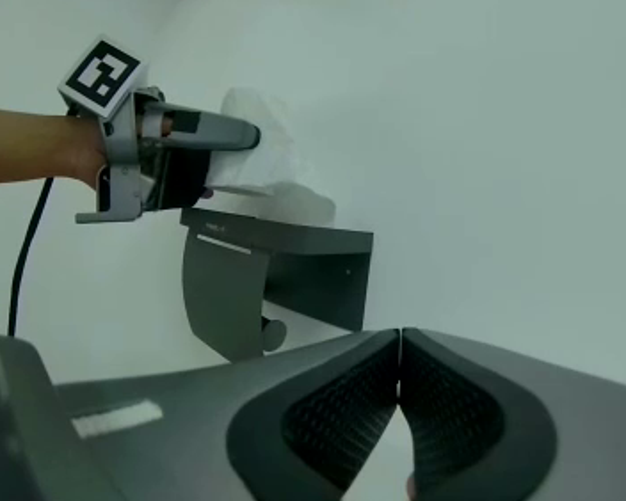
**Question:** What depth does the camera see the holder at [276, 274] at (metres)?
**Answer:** 0.377 metres

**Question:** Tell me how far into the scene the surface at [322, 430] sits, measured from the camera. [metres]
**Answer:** 0.076 metres

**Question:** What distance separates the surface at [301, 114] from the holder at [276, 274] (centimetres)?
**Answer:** 21.8 centimetres

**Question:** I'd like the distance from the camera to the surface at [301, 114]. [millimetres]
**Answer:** 347 millimetres

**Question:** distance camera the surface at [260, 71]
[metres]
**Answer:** 0.406 metres

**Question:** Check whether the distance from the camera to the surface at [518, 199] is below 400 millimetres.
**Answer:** Yes

